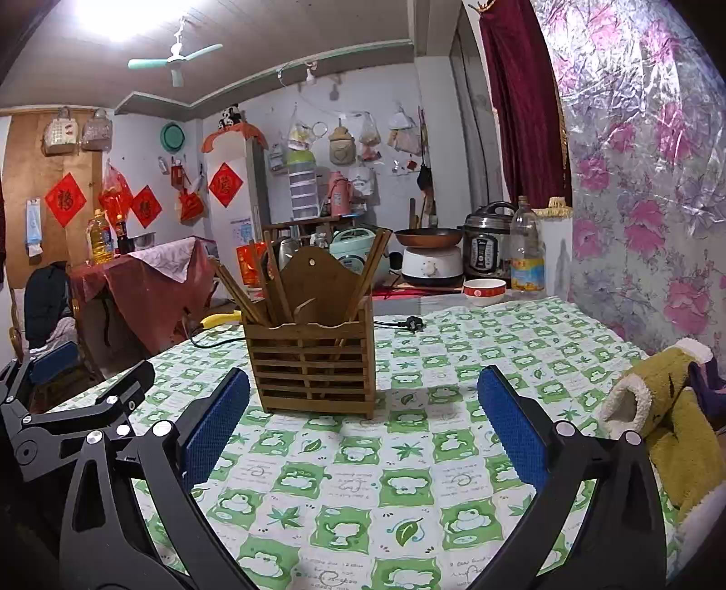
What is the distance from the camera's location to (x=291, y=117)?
2343 millimetres

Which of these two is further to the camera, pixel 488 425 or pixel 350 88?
pixel 350 88

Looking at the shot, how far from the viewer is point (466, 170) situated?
2.080m

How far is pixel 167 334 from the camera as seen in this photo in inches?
59.39

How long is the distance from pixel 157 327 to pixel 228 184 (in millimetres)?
1535

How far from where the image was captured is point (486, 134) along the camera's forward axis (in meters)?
1.962

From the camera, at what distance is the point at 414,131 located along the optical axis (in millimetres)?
2187

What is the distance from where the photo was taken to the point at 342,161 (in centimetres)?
237.0

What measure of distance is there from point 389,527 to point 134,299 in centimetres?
171.7

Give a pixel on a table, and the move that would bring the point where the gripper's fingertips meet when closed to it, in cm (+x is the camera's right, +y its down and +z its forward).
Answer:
[521, 336], offset (29.4, 4.9, 32.9)

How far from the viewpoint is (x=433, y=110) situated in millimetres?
1964

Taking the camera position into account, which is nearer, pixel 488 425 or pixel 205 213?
pixel 488 425

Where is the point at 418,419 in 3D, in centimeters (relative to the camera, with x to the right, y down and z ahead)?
(6.1, 14.4, 28.4)

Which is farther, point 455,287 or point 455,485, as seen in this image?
point 455,287

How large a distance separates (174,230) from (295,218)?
1495 mm

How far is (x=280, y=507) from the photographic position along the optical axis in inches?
6.70

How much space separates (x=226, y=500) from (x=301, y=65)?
108.19 inches

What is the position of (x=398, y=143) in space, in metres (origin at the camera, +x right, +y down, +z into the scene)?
(0.314, -1.323, 2.258)
